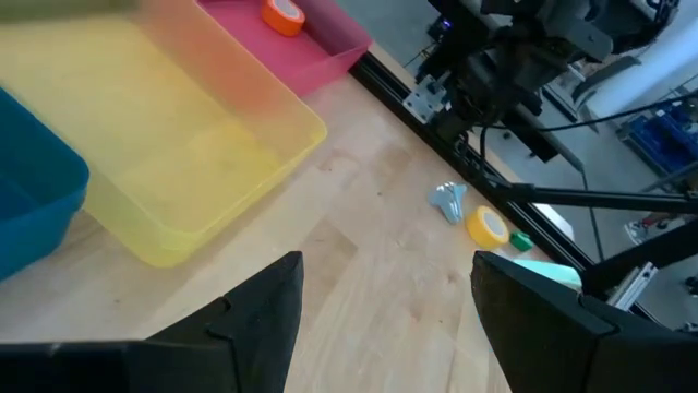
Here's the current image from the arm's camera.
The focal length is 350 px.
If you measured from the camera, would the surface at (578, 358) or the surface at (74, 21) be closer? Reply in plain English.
For the surface at (578, 358) versus the surface at (74, 21), closer to the camera is the surface at (578, 358).
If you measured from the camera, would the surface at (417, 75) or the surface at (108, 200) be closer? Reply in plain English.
For the surface at (417, 75) versus the surface at (108, 200), closer to the camera is the surface at (108, 200).
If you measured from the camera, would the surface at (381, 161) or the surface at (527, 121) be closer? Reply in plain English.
For the surface at (381, 161) versus the surface at (527, 121), closer to the camera is the surface at (381, 161).
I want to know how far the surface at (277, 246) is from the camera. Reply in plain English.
The surface at (277, 246) lies at roughly 31.0 centimeters from the camera.
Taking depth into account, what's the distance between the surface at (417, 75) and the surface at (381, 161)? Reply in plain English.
The surface at (417, 75) and the surface at (381, 161) are 31.2 centimeters apart.
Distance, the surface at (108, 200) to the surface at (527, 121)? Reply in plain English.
Going straight from the surface at (108, 200) to the surface at (527, 121) covers 82.1 centimeters.
